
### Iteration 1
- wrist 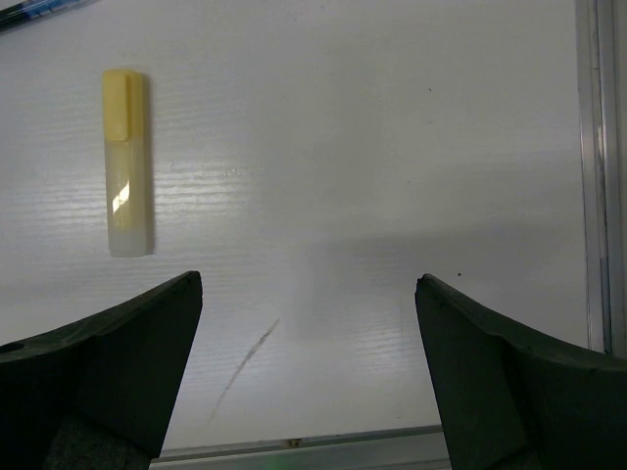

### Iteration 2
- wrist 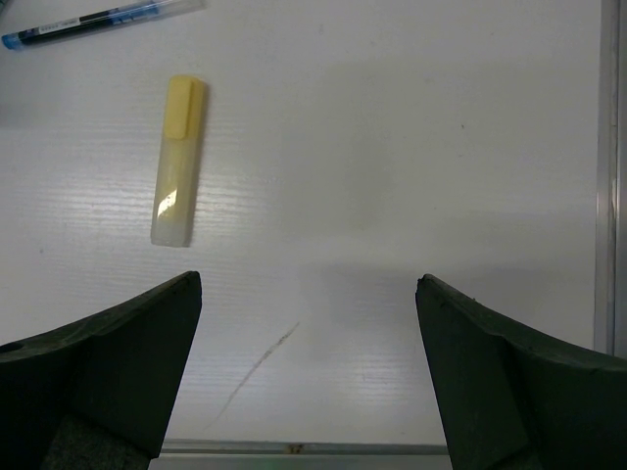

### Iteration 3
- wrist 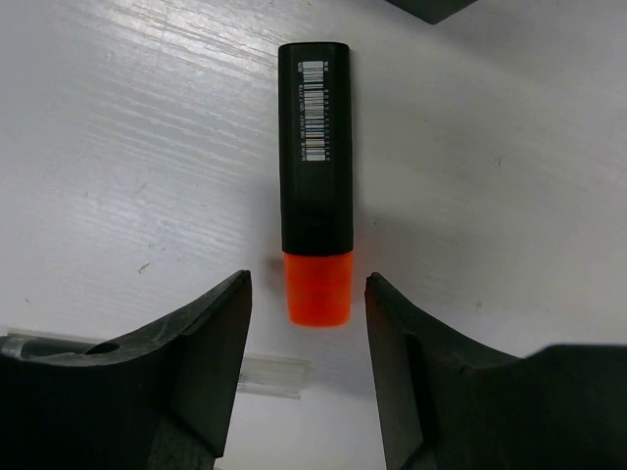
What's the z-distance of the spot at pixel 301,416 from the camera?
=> 19.2 centimeters
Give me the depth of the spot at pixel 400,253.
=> 16.0 centimeters
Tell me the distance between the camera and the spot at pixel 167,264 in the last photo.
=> 16.4 centimeters
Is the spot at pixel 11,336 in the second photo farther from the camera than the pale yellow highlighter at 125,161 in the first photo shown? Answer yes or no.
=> yes
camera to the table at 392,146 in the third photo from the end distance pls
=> 25.0 centimeters
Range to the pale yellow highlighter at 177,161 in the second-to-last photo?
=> 26.1 centimeters
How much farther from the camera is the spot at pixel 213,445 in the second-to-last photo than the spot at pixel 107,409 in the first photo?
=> 19.3 centimeters
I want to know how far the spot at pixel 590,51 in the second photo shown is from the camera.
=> 26.7 centimeters
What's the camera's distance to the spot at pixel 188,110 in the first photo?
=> 24.8 centimeters
